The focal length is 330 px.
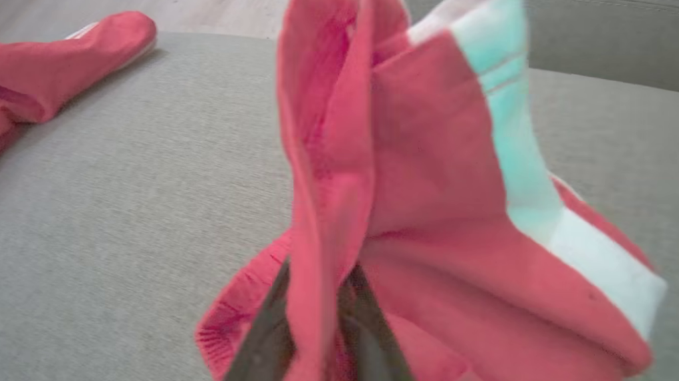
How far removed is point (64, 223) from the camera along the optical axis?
0.718ft

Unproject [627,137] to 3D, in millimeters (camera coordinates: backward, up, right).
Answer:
(-208, 31, 172)

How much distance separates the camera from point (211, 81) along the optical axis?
0.283 metres

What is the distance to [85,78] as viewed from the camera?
28.3 cm

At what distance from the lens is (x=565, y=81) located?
248mm

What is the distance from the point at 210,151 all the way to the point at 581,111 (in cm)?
24.7

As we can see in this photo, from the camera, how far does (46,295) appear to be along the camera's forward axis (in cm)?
19.2

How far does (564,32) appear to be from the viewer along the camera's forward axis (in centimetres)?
35.6

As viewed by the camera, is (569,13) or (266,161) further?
(569,13)

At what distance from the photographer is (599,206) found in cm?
18.1

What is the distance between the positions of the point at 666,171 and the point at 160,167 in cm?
31.5

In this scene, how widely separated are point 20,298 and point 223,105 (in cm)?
19.8

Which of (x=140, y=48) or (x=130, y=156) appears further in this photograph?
(x=140, y=48)

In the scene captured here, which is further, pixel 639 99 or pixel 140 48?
pixel 140 48

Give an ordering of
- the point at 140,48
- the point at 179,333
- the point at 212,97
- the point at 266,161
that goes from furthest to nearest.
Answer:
the point at 140,48
the point at 212,97
the point at 266,161
the point at 179,333

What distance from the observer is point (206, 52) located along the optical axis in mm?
313

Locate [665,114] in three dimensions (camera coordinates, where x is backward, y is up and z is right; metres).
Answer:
(-0.221, 0.048, 0.206)

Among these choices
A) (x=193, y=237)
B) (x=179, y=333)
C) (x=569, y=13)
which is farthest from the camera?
(x=569, y=13)

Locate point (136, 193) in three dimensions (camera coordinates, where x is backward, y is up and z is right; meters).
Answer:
(-0.223, -0.002, -0.143)

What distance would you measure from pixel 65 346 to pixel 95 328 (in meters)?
0.023

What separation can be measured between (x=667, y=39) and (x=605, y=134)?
215mm

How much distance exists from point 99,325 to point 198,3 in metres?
1.107

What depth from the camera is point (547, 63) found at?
377mm
